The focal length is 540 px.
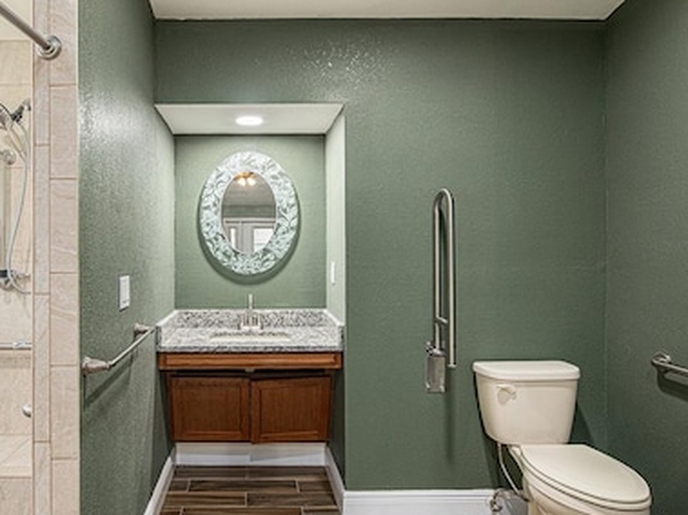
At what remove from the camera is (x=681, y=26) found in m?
2.28

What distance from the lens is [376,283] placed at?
105 inches

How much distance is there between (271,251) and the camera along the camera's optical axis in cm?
333

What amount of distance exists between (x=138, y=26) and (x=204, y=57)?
0.47 metres

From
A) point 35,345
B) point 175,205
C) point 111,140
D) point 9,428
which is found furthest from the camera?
point 175,205

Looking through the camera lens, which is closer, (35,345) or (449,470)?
(35,345)

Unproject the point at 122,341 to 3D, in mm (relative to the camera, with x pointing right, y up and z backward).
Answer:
(-799, -303, -1869)

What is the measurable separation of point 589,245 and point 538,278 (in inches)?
12.0

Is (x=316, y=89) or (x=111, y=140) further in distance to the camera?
(x=316, y=89)

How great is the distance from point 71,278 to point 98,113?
526mm

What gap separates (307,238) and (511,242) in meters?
1.21

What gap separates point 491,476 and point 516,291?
35.9 inches

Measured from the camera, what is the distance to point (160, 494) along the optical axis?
2.66 meters

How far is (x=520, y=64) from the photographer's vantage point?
2.75 meters

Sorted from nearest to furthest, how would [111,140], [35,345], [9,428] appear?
[35,345] < [111,140] < [9,428]

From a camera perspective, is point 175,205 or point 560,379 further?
point 175,205

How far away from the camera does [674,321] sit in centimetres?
237

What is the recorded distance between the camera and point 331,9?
2.55 meters

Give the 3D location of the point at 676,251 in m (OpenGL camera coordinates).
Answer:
(1.34, 0.03, -2.35)

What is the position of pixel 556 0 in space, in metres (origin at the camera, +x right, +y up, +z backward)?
(0.98, 1.20, -2.59)

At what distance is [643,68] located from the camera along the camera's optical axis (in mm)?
2530

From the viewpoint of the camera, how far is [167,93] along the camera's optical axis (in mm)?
2564

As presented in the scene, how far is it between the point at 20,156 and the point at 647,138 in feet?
9.47
